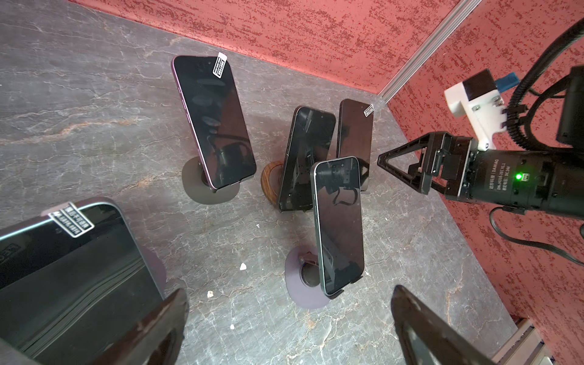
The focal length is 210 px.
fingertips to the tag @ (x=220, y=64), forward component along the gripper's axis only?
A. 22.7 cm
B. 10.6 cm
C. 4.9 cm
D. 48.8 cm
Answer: A
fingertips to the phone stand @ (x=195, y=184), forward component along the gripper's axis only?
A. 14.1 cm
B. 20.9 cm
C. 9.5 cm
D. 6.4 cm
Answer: B
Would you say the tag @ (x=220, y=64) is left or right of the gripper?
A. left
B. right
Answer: A
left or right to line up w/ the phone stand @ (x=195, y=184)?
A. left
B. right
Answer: A
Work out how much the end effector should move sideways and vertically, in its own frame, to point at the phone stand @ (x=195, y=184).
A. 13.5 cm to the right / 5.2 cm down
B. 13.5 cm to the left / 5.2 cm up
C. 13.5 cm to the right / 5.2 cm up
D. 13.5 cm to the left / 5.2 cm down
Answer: D
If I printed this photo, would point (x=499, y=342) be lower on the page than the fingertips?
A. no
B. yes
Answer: B
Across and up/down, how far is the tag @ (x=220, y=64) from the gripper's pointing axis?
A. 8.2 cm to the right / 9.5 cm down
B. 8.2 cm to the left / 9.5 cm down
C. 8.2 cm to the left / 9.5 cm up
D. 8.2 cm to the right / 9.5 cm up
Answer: C
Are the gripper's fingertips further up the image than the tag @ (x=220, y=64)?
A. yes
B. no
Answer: B
